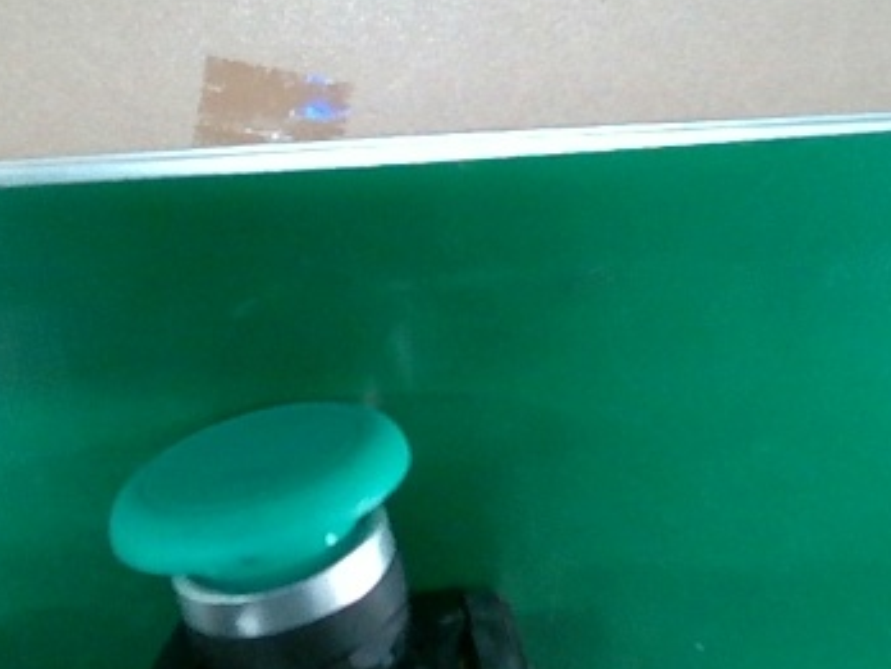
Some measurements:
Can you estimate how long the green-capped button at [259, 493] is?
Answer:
About 1.5 inches.
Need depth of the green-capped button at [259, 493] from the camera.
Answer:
About 4.9 inches.
